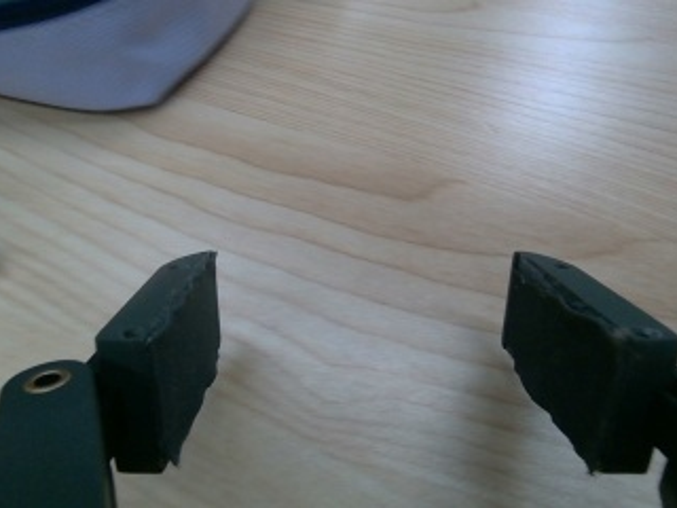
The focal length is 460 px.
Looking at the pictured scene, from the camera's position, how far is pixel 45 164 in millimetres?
145

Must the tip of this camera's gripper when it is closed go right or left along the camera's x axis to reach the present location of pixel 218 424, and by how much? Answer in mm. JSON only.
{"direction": "left", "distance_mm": 32}

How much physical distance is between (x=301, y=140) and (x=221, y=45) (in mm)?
62

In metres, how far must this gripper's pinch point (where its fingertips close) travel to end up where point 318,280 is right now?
0.01

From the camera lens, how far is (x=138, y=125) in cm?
15.4

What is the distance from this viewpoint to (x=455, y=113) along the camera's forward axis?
0.15 m

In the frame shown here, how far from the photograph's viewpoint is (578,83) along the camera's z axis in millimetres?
162

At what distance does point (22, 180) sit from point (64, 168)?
13 mm

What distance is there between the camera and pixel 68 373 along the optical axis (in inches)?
2.44

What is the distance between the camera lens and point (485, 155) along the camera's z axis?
0.475 feet

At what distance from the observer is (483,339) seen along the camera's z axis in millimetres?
113

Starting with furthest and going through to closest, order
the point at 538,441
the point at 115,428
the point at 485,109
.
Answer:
the point at 485,109 → the point at 538,441 → the point at 115,428

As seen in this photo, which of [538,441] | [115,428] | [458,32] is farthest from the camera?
[458,32]

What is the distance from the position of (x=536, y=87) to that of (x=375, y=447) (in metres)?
0.13

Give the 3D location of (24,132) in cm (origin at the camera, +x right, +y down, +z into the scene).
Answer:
(-10.7, -4.2, 15.3)

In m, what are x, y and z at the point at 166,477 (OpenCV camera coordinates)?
(-0.037, 0.048, 0.097)

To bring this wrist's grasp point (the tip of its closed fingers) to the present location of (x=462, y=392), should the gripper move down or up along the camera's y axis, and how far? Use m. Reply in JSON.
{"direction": "down", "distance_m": 0.025}

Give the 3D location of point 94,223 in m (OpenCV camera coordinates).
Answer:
(-0.072, -0.009, 0.132)

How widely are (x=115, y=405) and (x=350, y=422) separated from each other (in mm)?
54

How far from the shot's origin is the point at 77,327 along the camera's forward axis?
115 mm

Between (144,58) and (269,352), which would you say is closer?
(269,352)

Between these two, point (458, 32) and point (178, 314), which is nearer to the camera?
point (178, 314)

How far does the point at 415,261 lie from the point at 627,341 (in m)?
0.07

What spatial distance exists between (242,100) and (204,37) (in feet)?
0.09

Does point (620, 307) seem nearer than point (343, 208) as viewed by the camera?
Yes

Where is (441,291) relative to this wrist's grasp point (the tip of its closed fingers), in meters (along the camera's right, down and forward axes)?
(0.021, 0.003, 0.007)

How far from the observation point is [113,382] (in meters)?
0.06
